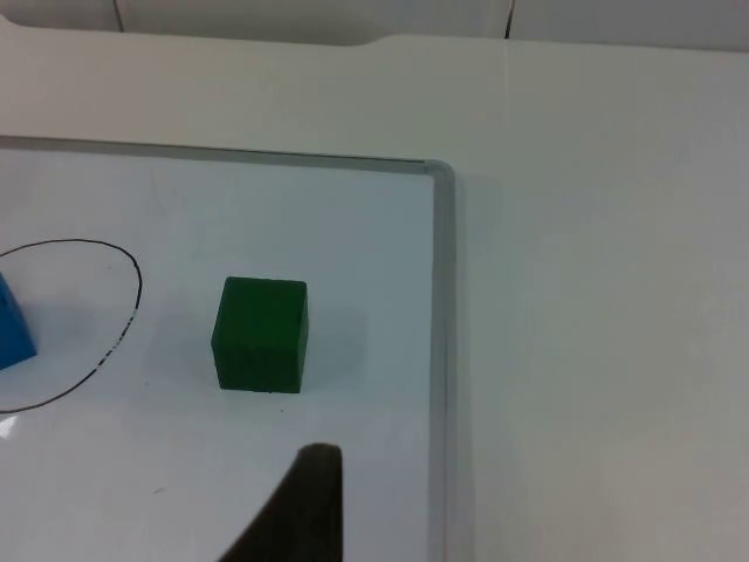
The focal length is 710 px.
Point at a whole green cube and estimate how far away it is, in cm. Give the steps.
Position in the image: (261, 334)
Opposite edges: (255, 391), (263, 279)
Size in the image = √((263 − 255)² + (391 − 279)²) = 112 px
Real size ≈ 6.8 cm
Distance from the camera = focal length × real size ÷ size in the image = 710 × 6.8 ÷ 112 = 43.1 cm
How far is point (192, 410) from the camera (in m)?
0.42
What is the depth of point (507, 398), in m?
0.44
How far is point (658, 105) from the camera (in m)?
0.65
